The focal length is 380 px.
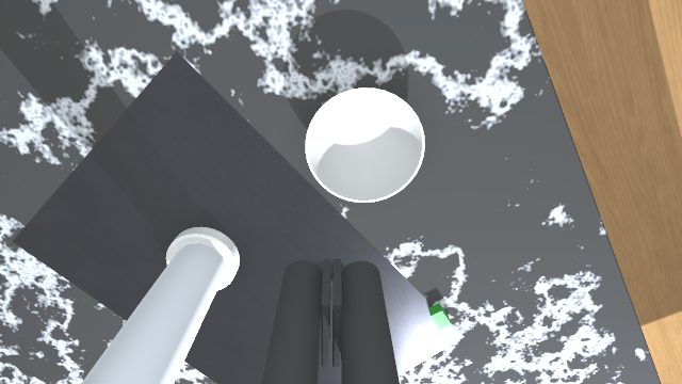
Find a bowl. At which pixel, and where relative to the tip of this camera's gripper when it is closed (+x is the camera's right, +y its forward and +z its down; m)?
(364, 145), offset (0.030, 0.313, -0.083)

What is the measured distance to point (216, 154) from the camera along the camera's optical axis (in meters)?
0.44

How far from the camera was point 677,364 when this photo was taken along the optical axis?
4.822ft

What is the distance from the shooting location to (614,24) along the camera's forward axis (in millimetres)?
984

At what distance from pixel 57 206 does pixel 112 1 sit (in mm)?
262

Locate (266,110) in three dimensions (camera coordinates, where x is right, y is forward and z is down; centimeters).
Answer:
(-8.2, 42.1, -9.1)

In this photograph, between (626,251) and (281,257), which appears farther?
(626,251)

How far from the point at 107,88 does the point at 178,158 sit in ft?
0.34

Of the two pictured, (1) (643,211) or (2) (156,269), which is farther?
(1) (643,211)

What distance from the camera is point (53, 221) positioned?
0.48 meters

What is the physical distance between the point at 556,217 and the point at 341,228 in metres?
0.27

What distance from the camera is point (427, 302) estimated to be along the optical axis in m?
0.53

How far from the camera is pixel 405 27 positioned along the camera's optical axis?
1.259 feet

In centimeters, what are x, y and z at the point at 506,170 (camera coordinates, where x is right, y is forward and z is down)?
(19.5, 44.5, -2.6)

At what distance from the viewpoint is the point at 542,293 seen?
51.8 centimetres

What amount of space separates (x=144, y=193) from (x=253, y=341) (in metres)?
0.27

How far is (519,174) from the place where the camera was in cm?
44.7

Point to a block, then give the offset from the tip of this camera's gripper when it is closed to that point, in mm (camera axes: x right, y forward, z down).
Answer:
[439, 316], offset (137, 398, 139)

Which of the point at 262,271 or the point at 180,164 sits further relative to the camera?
the point at 262,271
